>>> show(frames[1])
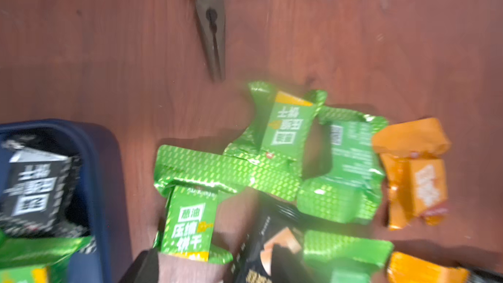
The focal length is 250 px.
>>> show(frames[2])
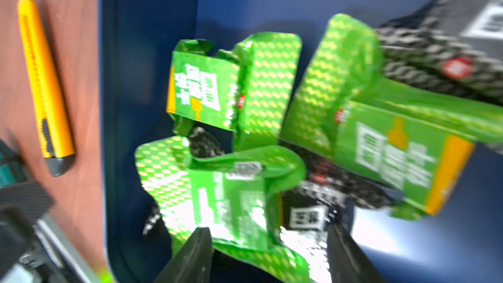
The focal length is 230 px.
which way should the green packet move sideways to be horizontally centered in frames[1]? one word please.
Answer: right
